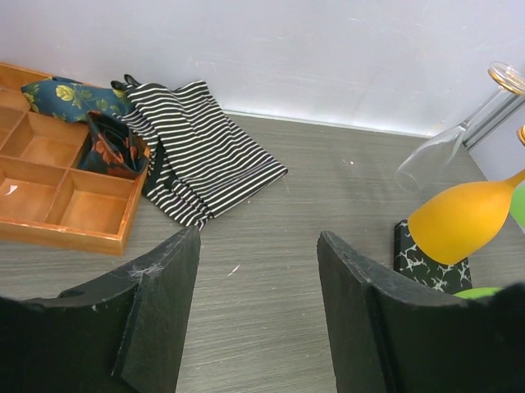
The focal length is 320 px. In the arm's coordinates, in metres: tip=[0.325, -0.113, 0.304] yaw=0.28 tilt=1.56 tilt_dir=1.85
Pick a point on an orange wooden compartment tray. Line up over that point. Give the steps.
Orange wooden compartment tray: at (55, 205)
Where the gripper would land: (185, 363)
Offset right in the picture ≈ -0.186 m
Offset up in the picture ≈ 0.154 m
Picture right, in the arm's axes = (cos(yaw), sin(yaw)) = (cos(0.28), sin(0.28)) = (0.961, 0.276)
Picture up, in the arm's axes = (-sin(yaw), cos(yaw)) = (-0.276, 0.961)
Move = offset right × picture right + offset up × picture up = -0.186 × (0.961, 0.276) + 0.154 × (-0.276, 0.961) = (-0.221, 0.097) m
New position = tip + move = (0.325, -0.113) + (-0.221, 0.097) = (0.104, -0.016) m
Length of the move = √((-0.221)² + 0.097²) = 0.241 m
Lined up before moving (within 0.02 m)? 0.241 ≥ 0.02, so no
